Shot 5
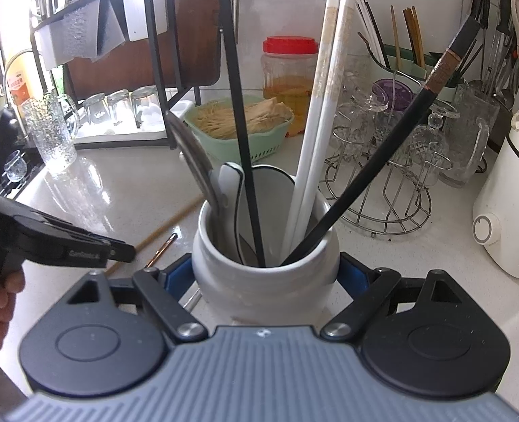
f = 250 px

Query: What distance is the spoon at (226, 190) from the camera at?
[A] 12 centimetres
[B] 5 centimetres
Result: [A]
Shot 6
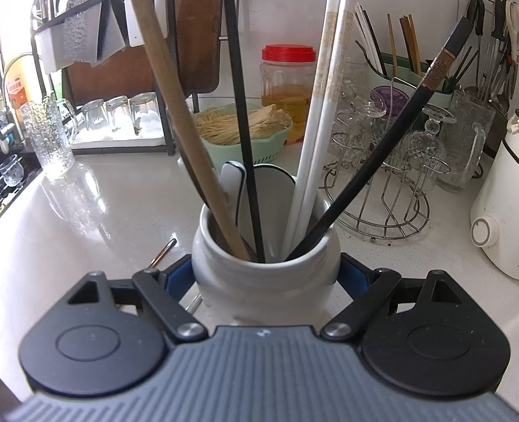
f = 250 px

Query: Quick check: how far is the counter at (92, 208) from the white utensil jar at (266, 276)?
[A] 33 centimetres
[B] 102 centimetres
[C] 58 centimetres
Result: [A]
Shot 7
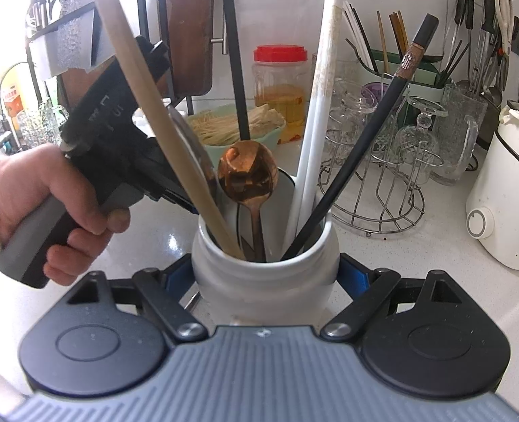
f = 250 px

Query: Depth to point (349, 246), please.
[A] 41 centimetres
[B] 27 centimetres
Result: [B]
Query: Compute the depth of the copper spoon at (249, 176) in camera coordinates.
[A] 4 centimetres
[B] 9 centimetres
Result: [B]
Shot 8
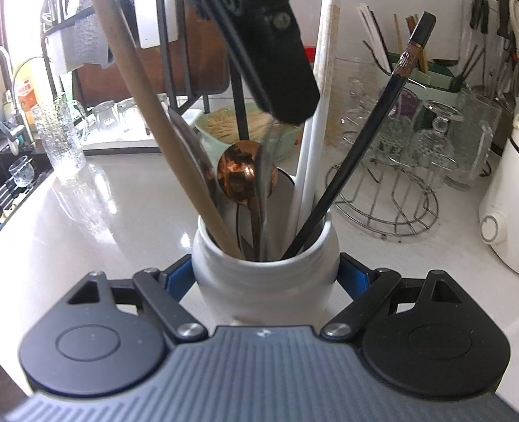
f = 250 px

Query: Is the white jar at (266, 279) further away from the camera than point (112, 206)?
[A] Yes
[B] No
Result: [B]
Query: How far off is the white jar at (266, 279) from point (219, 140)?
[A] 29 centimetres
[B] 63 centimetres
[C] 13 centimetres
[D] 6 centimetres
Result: [A]
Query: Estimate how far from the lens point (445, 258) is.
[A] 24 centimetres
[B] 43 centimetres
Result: [A]
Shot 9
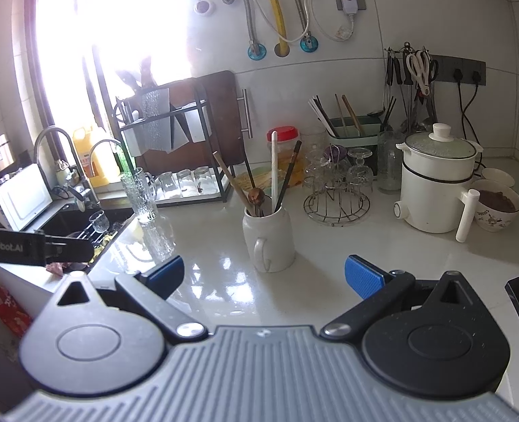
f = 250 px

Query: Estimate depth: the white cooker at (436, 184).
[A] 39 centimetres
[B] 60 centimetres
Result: [A]
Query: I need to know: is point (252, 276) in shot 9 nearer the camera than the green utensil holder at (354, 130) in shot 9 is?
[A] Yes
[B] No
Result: [A]
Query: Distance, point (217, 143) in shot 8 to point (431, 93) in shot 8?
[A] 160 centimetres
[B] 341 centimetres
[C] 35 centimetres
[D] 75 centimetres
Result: [C]
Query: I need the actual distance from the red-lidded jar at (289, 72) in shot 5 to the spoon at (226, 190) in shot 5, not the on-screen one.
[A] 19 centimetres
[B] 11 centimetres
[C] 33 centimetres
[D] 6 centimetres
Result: [C]
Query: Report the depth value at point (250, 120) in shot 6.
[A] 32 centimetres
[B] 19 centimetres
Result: [A]
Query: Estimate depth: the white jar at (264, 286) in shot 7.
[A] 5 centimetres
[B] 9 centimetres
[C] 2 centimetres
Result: [B]
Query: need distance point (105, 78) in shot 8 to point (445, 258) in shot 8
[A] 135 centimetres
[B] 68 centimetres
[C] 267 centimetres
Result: [B]
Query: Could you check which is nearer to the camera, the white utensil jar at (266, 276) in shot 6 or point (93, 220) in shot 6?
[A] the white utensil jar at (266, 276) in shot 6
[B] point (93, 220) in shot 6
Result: [A]
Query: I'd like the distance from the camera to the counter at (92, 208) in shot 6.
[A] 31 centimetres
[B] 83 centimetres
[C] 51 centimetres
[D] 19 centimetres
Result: [A]
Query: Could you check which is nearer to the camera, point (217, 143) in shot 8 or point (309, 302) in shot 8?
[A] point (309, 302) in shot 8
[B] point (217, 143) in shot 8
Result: [A]
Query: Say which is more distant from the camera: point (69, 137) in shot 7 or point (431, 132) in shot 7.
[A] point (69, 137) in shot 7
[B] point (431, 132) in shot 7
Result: [B]
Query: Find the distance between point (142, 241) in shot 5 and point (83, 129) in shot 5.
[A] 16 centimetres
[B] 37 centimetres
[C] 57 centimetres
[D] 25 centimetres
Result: [B]
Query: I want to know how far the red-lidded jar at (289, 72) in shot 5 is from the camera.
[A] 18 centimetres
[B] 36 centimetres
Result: [B]
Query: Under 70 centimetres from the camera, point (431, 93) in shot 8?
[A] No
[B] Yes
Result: [B]
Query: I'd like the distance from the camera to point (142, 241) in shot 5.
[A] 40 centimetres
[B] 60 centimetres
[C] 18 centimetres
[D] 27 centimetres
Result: [D]
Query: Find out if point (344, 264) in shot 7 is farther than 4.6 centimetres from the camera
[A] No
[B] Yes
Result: [B]
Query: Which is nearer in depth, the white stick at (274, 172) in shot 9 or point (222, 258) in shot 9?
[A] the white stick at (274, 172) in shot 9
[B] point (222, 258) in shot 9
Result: [A]
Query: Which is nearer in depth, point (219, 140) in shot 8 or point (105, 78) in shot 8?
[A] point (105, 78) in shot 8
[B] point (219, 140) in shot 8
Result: [B]
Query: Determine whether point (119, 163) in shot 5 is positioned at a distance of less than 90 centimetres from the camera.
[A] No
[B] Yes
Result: [B]
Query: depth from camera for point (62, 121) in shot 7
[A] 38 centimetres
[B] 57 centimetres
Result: [A]
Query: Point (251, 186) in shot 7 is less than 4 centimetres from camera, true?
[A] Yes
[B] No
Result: [B]
